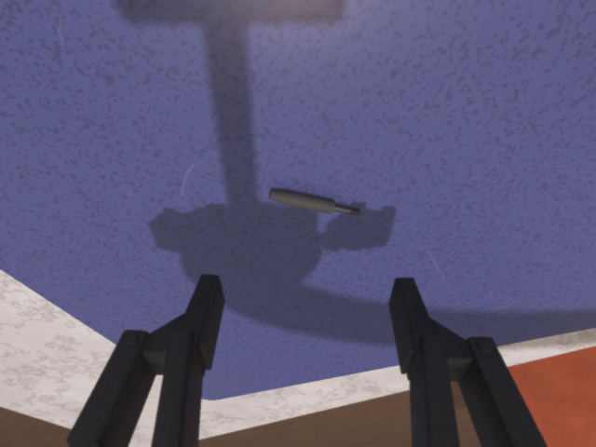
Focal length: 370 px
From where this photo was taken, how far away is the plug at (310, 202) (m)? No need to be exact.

0.18 meters

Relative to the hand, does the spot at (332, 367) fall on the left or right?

right

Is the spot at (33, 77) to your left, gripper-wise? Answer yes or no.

yes

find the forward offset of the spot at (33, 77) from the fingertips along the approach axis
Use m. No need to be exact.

0.05 meters

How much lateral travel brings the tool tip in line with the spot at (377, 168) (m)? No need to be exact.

right 0.03 meters

